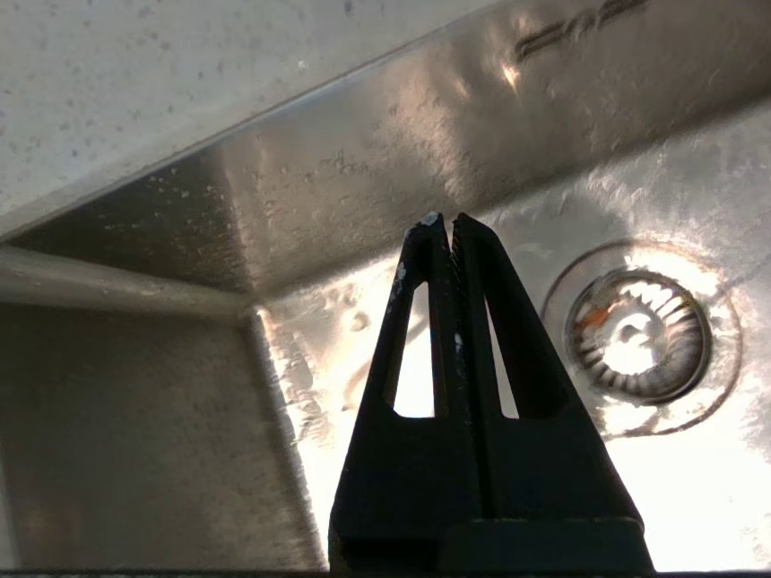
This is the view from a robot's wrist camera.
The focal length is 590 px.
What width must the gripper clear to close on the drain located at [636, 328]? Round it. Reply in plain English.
To grasp the drain located at [636, 328], the gripper must open about 9 cm.
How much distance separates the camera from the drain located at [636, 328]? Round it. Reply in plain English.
Looking through the camera, the drain located at [636, 328] is about 37 cm away.
